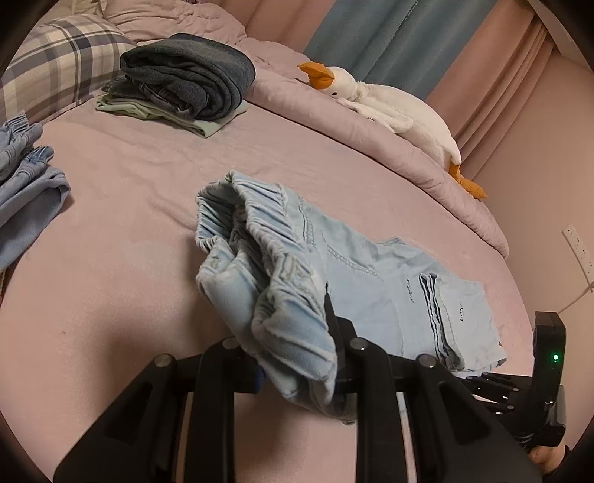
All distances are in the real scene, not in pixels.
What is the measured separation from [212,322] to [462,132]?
169.2cm

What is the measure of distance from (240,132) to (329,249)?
242 millimetres

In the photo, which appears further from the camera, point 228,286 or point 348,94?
point 348,94

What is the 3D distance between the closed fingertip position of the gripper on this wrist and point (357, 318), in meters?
0.089

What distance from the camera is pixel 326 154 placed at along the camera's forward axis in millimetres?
408

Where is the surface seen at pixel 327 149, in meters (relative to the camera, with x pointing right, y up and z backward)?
(0.063, 0.187, -0.432)

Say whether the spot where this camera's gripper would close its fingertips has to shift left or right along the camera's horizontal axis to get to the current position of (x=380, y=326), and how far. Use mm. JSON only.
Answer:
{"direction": "right", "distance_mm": 81}

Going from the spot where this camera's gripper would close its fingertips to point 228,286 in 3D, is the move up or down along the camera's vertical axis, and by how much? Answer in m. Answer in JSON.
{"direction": "up", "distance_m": 0.019}

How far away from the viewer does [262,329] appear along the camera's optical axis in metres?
0.069

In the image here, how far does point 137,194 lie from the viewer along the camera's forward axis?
0.167m

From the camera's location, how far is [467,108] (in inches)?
37.23

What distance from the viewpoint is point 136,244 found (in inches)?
5.59

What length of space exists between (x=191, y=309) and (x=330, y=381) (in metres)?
0.107

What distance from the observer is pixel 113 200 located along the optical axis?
151 mm

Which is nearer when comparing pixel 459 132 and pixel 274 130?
pixel 274 130

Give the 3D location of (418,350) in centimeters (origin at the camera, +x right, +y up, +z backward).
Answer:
(12.9, -11.6, -19.6)

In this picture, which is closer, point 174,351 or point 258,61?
point 174,351

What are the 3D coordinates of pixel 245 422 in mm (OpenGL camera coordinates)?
(-31, -109, -102)

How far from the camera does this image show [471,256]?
46.0 cm

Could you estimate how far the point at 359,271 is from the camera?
0.227 meters

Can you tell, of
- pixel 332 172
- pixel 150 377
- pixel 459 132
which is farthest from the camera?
pixel 459 132

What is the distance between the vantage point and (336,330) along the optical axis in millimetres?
86

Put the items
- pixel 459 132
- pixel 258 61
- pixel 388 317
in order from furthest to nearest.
pixel 459 132
pixel 258 61
pixel 388 317

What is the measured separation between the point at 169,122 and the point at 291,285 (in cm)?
33.0

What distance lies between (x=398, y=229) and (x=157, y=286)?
0.339m

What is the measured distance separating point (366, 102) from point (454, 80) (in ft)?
3.026

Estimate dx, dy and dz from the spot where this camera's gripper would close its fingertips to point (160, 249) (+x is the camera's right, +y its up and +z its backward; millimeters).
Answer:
(-103, 29, -20)
